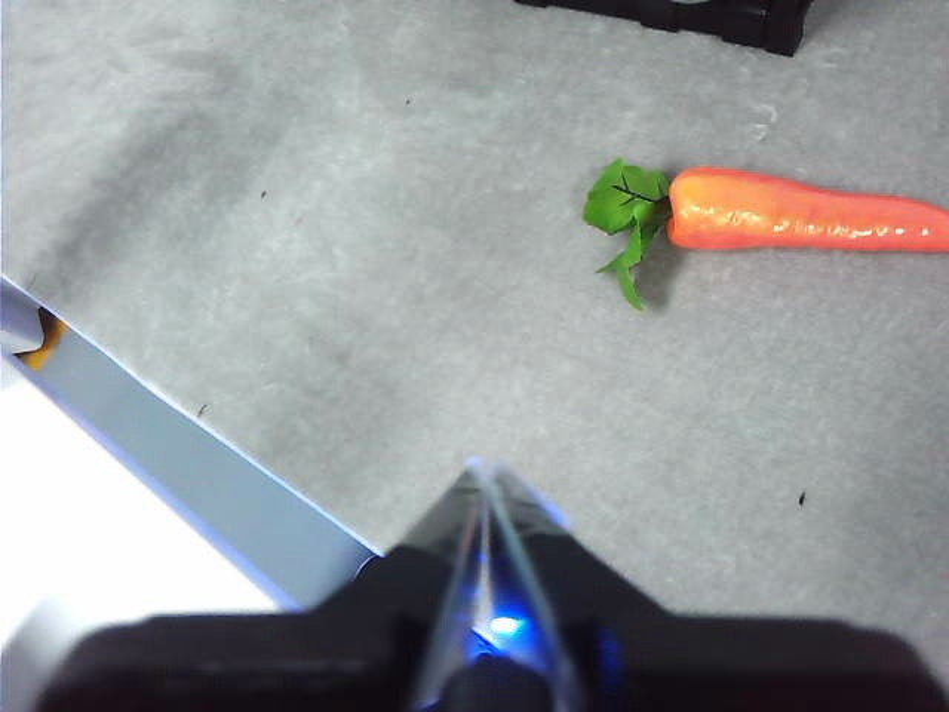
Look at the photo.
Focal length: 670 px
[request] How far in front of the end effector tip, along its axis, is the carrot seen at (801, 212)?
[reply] ~20.2 cm.
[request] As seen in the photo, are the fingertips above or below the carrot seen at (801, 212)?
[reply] Below.
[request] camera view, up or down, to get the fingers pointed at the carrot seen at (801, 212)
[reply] Up.
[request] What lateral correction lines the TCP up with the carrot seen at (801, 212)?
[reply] Right 14.8 cm.
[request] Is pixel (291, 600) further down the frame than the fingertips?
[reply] Yes.
